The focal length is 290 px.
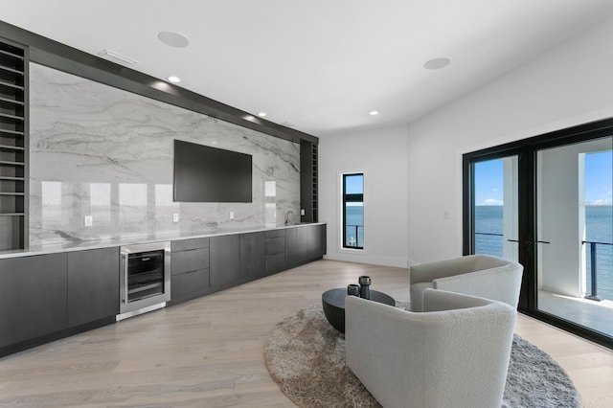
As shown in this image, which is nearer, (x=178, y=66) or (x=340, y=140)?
(x=178, y=66)

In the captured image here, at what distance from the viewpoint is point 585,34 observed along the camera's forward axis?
2.78 m

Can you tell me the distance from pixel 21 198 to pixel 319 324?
10.4 ft

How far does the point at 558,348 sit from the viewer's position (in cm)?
261

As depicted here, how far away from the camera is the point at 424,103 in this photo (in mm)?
4809

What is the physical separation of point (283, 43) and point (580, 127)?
3.03 m

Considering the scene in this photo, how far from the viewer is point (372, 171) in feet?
21.3

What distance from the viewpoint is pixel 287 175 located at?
6734 millimetres

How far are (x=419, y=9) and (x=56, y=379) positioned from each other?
13.2 feet

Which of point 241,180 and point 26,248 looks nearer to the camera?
point 26,248

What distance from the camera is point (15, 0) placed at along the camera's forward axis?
237 centimetres

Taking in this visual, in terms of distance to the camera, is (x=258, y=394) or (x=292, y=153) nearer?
(x=258, y=394)

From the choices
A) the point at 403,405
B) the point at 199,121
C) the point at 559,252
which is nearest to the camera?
the point at 403,405

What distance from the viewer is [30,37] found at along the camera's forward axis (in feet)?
9.12

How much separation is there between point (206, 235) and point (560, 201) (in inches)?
170

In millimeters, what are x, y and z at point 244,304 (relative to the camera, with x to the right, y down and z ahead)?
(-803, 1301, 3822)

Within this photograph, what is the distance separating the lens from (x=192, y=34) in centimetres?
282

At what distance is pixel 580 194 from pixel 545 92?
3.77 feet

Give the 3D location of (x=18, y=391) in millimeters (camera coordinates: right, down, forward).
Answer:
(-1967, 1280, 2010)

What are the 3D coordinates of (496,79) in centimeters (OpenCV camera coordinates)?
(248, -163, 383)

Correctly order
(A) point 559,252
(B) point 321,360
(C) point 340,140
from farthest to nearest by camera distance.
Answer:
(C) point 340,140, (A) point 559,252, (B) point 321,360

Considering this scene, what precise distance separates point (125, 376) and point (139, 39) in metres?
3.01

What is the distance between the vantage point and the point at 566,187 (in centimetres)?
313
